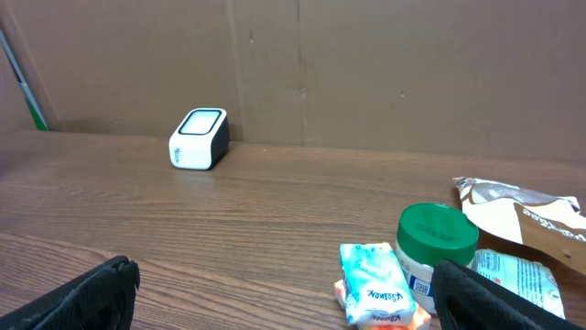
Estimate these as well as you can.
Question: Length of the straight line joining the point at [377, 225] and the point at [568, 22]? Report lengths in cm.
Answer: 42.3 cm

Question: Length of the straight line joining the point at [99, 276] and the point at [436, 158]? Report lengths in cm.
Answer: 59.6 cm

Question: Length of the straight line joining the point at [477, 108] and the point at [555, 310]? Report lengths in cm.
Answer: 37.8 cm

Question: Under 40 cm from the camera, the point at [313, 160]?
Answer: No

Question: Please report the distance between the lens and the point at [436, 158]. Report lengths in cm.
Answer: 57.1 cm

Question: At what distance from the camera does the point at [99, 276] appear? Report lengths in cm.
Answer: 7.7 cm

